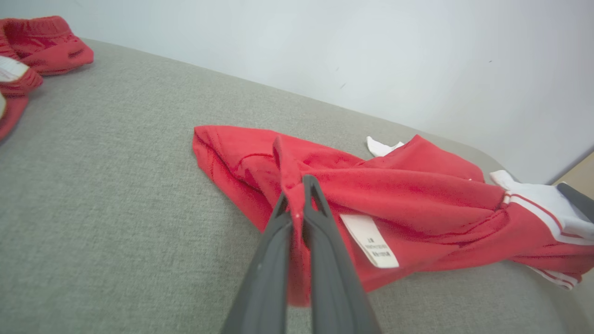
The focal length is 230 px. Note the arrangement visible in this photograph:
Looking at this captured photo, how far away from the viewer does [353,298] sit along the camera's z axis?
0.187 ft

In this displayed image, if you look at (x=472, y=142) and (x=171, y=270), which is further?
(x=472, y=142)

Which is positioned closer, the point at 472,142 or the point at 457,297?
the point at 457,297

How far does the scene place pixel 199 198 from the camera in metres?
0.17

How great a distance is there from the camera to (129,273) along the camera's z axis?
127 mm

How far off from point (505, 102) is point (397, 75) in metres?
0.43

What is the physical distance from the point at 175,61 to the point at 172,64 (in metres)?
0.01

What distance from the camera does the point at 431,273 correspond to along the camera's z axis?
210 millimetres

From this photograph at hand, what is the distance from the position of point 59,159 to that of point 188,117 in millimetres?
113

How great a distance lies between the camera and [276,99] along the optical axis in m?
0.36

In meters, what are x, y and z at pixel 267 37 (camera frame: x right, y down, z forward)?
(-0.069, -0.315, 0.495)

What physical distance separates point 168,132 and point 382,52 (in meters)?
0.55

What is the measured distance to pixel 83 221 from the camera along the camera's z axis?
135 millimetres

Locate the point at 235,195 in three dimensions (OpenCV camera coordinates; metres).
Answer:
(-0.050, 0.014, 0.180)

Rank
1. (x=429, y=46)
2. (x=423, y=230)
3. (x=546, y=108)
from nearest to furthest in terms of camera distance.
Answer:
(x=423, y=230), (x=429, y=46), (x=546, y=108)

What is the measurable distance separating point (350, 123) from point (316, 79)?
0.24 meters

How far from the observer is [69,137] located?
0.557ft

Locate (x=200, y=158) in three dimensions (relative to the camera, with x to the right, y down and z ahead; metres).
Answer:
(-0.085, -0.017, 0.195)

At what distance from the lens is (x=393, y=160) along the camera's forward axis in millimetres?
261

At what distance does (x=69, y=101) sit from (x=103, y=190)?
0.12 meters

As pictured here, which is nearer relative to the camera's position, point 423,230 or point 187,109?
point 423,230

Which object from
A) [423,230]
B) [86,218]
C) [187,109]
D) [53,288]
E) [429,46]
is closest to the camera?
[53,288]

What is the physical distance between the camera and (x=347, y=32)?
514 mm
